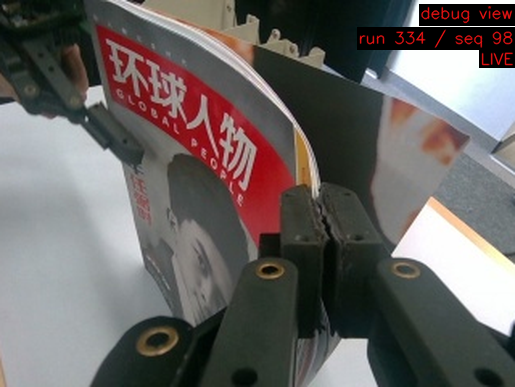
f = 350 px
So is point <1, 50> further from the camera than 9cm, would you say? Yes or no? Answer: Yes.
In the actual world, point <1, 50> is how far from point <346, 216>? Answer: 22.0cm.
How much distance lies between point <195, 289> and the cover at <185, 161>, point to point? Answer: 10.7cm.
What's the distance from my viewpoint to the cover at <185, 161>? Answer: 19.2cm.
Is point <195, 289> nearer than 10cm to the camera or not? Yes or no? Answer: No.
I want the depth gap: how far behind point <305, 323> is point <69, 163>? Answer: 40.9cm.
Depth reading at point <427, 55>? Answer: 171.9cm.
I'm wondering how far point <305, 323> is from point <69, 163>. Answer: 48.9cm.
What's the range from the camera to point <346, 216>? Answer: 8.5cm.
